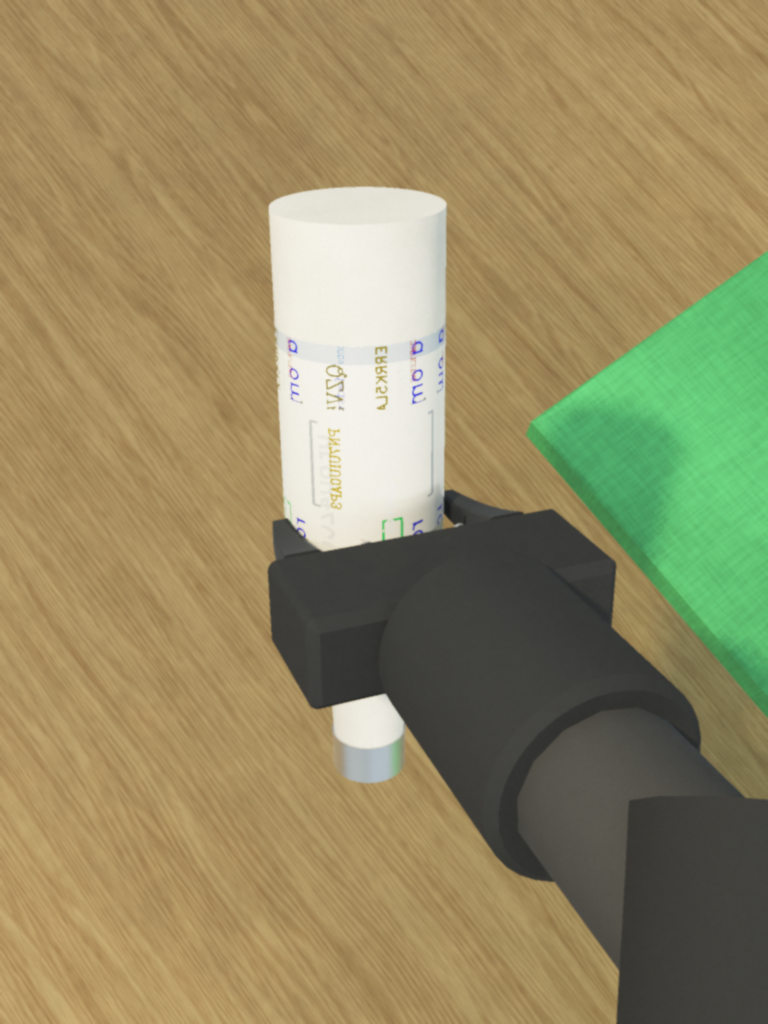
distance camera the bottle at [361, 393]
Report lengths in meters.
0.414 m.

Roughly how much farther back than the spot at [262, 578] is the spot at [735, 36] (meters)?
0.342 m.

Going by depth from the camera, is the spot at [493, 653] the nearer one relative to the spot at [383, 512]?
Yes.

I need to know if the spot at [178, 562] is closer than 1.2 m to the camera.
No.

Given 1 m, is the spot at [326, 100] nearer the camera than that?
No.

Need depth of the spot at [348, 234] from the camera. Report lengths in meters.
0.391 m.

